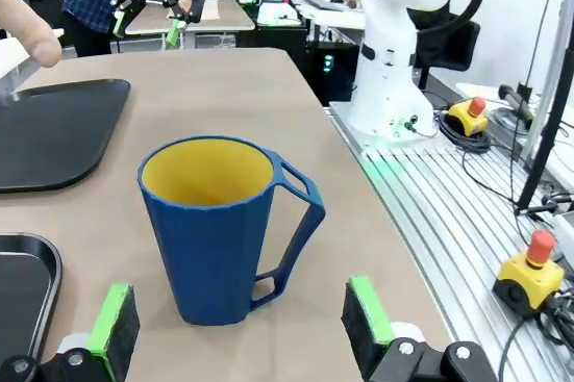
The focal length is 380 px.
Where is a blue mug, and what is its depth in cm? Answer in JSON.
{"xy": [206, 186], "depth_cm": 25.5}
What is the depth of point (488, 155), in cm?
75.0
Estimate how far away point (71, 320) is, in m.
0.25
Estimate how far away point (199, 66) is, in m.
0.75
